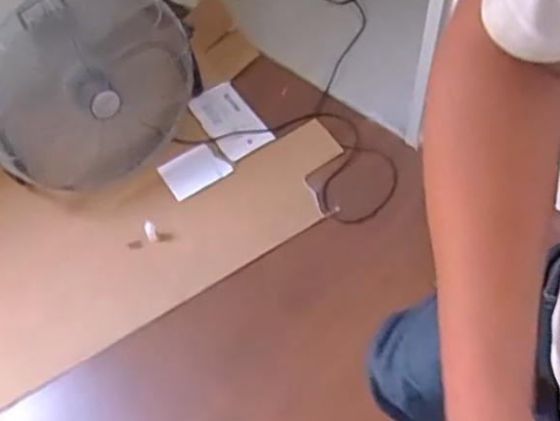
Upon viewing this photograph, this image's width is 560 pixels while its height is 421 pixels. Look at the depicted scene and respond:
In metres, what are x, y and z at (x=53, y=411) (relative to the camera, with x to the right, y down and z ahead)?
(-0.511, 0.453, 1.491)

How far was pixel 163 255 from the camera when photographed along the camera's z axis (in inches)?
66.00

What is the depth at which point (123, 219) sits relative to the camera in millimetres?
1732

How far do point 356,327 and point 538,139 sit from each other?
1.21 metres

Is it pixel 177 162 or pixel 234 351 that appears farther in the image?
pixel 177 162

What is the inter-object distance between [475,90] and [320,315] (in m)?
1.24

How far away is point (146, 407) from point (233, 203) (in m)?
0.56

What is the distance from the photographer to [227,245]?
5.585 feet

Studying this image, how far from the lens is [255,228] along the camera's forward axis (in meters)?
1.72

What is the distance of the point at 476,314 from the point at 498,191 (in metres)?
0.07

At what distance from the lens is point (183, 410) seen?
4.882 feet

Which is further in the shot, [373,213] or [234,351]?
[373,213]

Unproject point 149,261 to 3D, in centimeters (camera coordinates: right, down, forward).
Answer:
(-33.2, 12.8, 167.0)

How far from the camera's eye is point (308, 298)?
160.7 centimetres

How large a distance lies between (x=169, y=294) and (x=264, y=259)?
0.819 ft

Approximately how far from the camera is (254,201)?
1768 mm

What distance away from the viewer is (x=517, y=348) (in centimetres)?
38.9

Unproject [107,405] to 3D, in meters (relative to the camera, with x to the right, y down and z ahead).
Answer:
(-0.390, 0.440, 1.494)

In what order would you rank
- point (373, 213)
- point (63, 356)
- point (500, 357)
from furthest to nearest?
point (373, 213) → point (63, 356) → point (500, 357)

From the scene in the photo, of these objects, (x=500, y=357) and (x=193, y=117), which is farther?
(x=193, y=117)

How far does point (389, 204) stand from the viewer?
67.96 inches

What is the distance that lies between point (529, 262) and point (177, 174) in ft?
4.81

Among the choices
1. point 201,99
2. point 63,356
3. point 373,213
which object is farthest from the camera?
point 201,99
